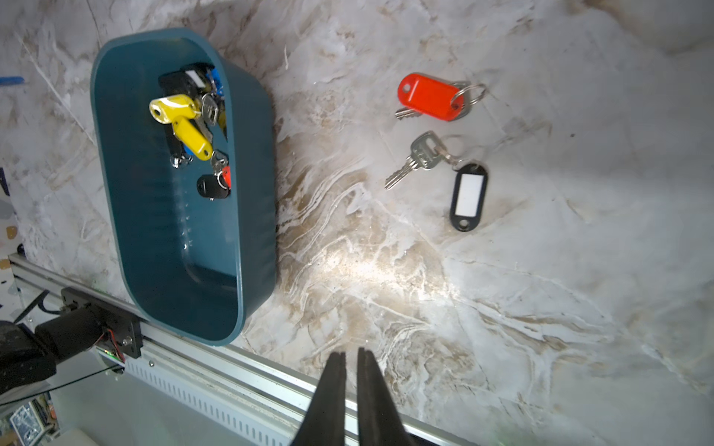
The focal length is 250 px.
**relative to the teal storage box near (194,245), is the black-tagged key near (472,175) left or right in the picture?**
right

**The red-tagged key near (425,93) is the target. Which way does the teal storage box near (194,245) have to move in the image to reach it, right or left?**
right

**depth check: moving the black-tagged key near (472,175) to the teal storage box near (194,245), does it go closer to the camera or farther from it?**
farther

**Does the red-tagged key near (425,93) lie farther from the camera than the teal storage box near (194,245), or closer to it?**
closer

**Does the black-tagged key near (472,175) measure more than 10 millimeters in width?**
yep

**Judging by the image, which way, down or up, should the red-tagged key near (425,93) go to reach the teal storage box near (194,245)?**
down

